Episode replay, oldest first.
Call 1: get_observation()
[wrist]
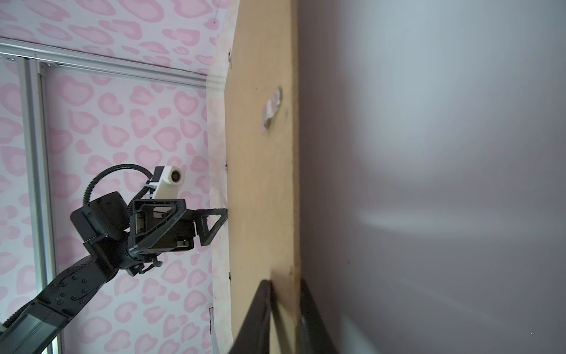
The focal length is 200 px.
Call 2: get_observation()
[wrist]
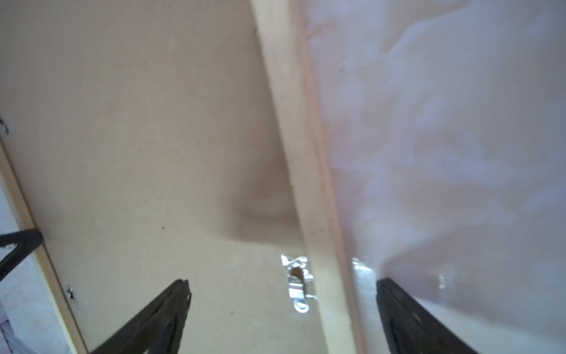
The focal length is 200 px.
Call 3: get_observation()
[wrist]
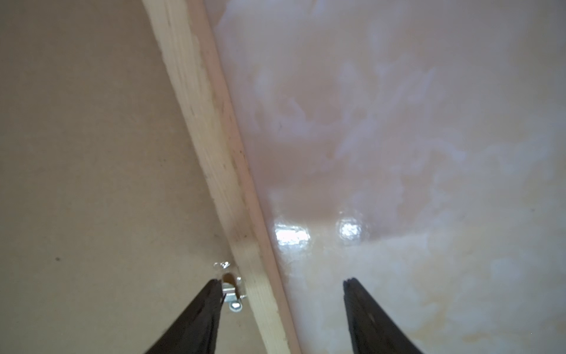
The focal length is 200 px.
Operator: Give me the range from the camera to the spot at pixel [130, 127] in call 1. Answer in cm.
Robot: The spot at pixel [130, 127] in call 1 sits 57.9 cm from the camera.
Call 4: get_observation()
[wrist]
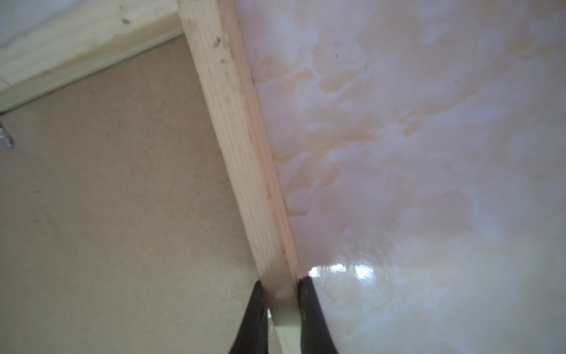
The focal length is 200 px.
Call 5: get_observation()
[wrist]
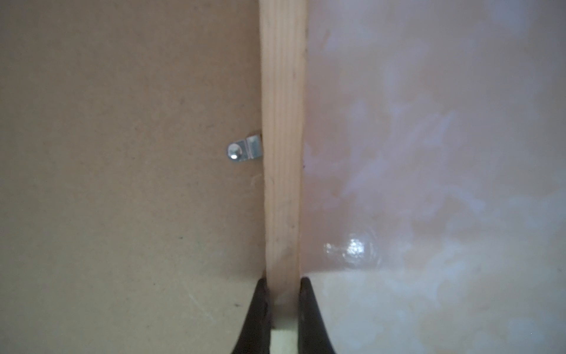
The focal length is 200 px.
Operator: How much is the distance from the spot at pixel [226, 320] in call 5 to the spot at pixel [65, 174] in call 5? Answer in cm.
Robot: The spot at pixel [226, 320] in call 5 and the spot at pixel [65, 174] in call 5 sit about 11.1 cm from each other.
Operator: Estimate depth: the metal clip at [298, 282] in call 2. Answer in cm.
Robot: Measured from the camera, the metal clip at [298, 282] in call 2 is 11.9 cm away.
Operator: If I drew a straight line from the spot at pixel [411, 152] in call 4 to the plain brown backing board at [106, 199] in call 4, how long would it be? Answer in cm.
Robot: Straight-line distance, the spot at pixel [411, 152] in call 4 to the plain brown backing board at [106, 199] in call 4: 15.2 cm.
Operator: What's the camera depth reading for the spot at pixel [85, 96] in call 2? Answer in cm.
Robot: From the lens, the spot at pixel [85, 96] in call 2 is about 15.5 cm away.
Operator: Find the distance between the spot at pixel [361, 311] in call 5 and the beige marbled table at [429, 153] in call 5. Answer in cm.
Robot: In the real scene, the spot at pixel [361, 311] in call 5 and the beige marbled table at [429, 153] in call 5 are separated by 8.2 cm, point to point.
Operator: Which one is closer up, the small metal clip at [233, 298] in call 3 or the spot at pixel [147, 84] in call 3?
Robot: Of the small metal clip at [233, 298] in call 3 and the spot at pixel [147, 84] in call 3, nearest the camera position is the spot at pixel [147, 84] in call 3.
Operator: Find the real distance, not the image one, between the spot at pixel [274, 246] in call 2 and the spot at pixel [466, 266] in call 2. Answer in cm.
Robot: A string stretched from the spot at pixel [274, 246] in call 2 to the spot at pixel [466, 266] in call 2 would measure 9.1 cm.
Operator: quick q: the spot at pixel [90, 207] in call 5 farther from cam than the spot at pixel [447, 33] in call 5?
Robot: Yes
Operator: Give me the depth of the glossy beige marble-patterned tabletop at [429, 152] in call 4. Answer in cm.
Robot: The distance from the camera to the glossy beige marble-patterned tabletop at [429, 152] in call 4 comes out to 8.4 cm.
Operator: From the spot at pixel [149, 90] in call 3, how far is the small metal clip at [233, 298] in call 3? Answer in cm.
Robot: The real-world distance between the spot at pixel [149, 90] in call 3 and the small metal clip at [233, 298] in call 3 is approximately 11.9 cm.
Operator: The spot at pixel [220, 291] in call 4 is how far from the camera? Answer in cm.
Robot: From the lens, the spot at pixel [220, 291] in call 4 is about 11.2 cm away.
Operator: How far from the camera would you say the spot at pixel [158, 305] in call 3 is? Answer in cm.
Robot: In camera coordinates, the spot at pixel [158, 305] in call 3 has a depth of 13.2 cm.
